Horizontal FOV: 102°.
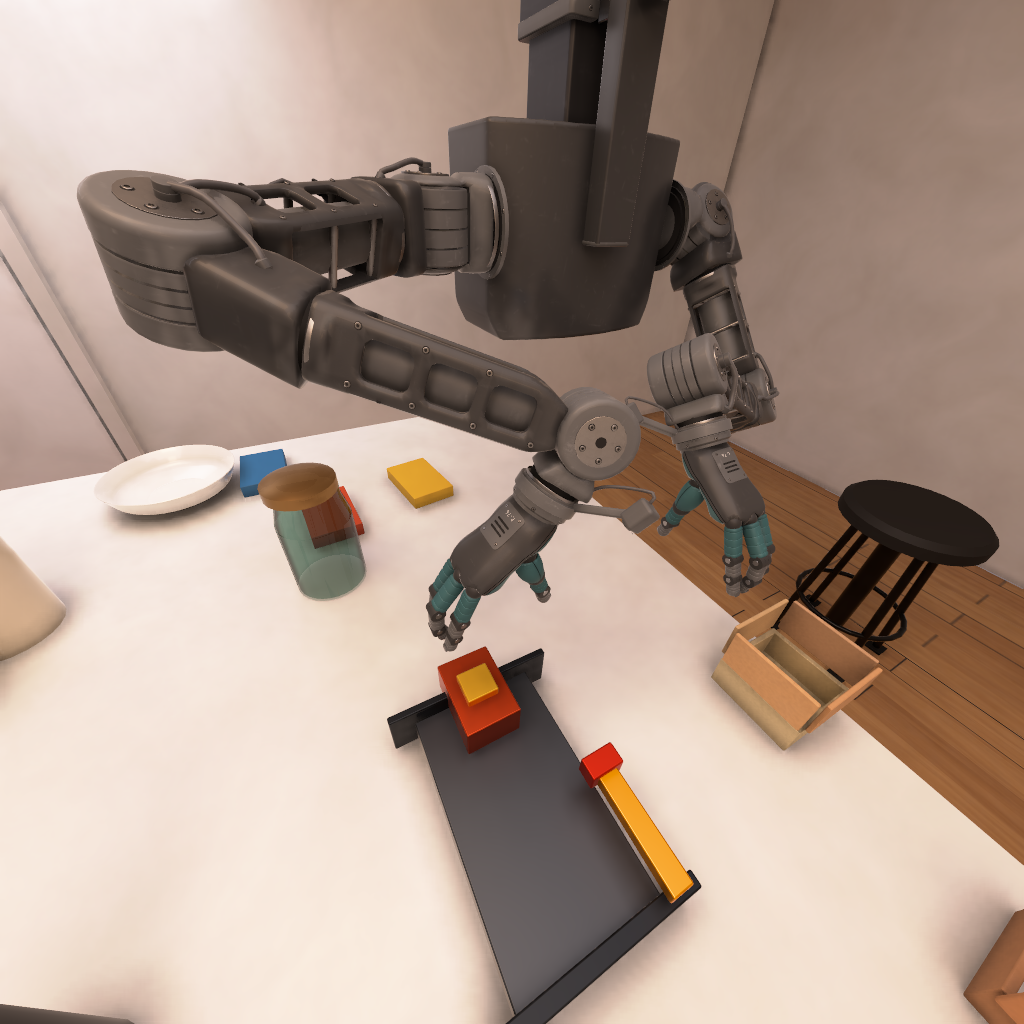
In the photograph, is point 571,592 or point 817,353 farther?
point 817,353

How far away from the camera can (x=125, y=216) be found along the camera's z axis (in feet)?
0.865

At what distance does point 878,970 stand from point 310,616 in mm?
794

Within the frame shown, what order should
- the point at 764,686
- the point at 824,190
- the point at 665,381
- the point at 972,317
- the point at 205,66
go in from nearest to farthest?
the point at 665,381
the point at 764,686
the point at 205,66
the point at 972,317
the point at 824,190

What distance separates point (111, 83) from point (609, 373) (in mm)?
2811

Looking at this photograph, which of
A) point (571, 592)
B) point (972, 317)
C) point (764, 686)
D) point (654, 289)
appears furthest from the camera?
point (654, 289)

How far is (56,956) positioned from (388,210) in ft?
2.585

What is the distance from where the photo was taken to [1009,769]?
4.544 ft

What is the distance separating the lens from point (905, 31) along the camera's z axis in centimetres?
192.9

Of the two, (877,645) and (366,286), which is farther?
(366,286)

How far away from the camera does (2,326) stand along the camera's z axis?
156.9 cm

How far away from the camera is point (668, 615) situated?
0.723 meters

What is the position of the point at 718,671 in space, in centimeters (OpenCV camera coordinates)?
(30.5, 23.5, 61.2)

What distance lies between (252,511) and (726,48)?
344.8cm

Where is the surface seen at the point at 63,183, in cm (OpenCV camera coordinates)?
(-163.0, -119.4, 150.5)

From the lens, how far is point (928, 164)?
1.974 metres

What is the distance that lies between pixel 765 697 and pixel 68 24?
265.8cm

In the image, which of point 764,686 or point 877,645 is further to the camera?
point 877,645

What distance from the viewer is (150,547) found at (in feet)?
2.694

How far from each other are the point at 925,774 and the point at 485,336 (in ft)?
9.053

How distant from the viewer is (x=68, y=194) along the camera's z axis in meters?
1.524

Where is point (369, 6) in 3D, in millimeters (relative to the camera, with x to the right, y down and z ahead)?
(-557, -1977, 1621)

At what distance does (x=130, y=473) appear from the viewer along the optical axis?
3.159 ft
